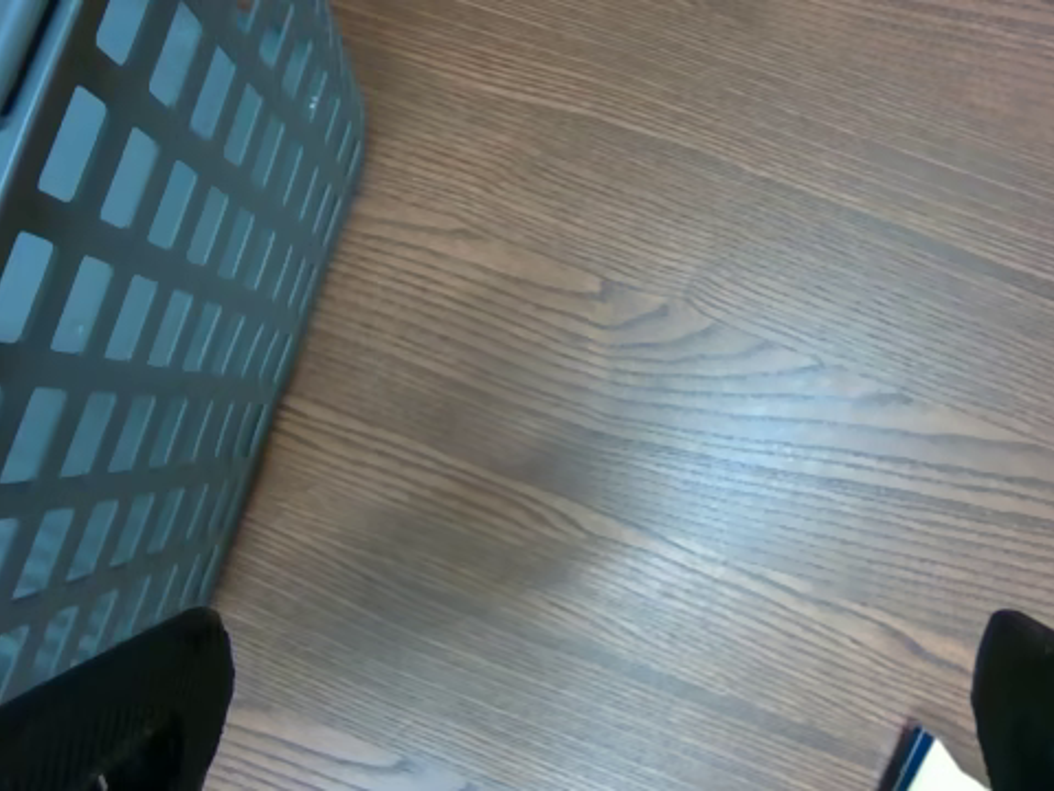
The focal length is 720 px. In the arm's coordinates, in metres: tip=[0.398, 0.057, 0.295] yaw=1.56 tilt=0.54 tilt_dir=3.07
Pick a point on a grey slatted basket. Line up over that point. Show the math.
Grey slatted basket: at (113, 234)
Spot straight below the gripper: (567, 503)
Offset right in the picture ≈ -0.125 m
Offset up in the picture ≈ 0.085 m
Picture right, in the arm's axes = (cos(yaw), sin(yaw)) = (cos(1.56), sin(1.56)) = (0.011, 1.000)
Picture up, in the arm's axes = (-sin(yaw), cos(yaw)) = (-1.000, 0.011)
Move = offset right * picture right + offset up * picture up = -0.125 * (0.011, 1.000) + 0.085 * (-1.000, 0.011) = (-0.086, -0.124) m
New position = tip + move = (0.398, 0.057) + (-0.086, -0.124) = (0.312, -0.067) m
Length of the move = sqrt((-0.086)^2 + (-0.124)^2) = 0.151 m
Lined up before the move (within 0.02 m)? 0.151 >= 0.02, so no
